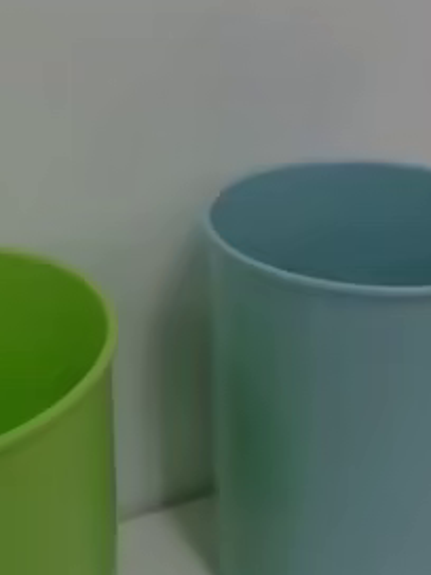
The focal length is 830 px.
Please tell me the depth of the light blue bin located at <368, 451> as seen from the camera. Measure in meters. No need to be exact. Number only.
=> 0.39
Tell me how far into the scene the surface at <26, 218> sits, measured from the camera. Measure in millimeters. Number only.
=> 431
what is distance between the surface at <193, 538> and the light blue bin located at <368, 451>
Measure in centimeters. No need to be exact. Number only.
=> 19
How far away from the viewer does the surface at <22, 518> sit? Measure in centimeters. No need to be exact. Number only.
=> 28
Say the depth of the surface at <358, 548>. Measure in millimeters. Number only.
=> 417
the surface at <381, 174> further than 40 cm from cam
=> Yes
